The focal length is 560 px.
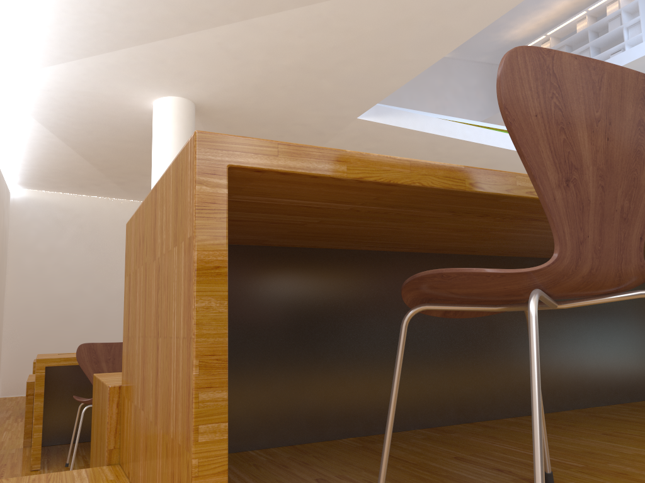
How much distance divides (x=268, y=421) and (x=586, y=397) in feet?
4.13

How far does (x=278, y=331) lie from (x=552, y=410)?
42.8 inches

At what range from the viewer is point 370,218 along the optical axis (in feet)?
4.06

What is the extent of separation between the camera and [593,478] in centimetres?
115

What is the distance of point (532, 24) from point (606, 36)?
1.93 metres

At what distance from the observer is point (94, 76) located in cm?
519

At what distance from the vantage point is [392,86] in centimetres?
580

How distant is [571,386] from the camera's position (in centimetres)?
205

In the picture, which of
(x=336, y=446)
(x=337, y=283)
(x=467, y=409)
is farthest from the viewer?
(x=467, y=409)

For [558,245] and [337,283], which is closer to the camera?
[558,245]

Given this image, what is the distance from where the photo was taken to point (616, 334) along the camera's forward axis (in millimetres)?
2200

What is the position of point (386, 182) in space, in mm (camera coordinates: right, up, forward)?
(107, 99, 934)

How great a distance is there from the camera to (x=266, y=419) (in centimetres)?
152

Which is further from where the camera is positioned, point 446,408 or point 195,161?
point 446,408

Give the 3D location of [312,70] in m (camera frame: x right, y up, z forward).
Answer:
(-0.09, 1.64, 5.36)

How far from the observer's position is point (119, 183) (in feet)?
28.1

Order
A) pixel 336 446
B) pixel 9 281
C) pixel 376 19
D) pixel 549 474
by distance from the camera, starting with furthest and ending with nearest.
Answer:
pixel 9 281 → pixel 376 19 → pixel 336 446 → pixel 549 474

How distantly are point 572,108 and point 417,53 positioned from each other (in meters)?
4.71

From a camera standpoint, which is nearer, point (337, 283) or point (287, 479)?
point (287, 479)

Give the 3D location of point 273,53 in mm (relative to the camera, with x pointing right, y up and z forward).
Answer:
(-437, 1690, 5005)

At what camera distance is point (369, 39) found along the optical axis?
4895 mm

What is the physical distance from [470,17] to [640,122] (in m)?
4.27

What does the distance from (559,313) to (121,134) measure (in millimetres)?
5772
